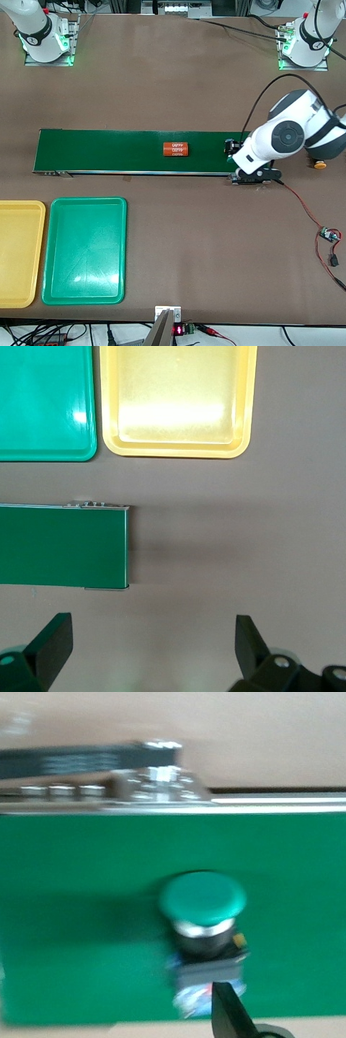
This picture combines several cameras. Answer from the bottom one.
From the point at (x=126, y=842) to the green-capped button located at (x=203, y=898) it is 4.9 cm.
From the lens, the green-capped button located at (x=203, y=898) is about 19.2 cm away.
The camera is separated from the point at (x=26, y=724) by 21.2 cm.
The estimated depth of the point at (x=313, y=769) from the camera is 25.5 cm.
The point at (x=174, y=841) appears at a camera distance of 18.7 cm.
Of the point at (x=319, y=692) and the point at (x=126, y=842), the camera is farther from the point at (x=319, y=692).
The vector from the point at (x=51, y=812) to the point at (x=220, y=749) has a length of 12.2 cm.
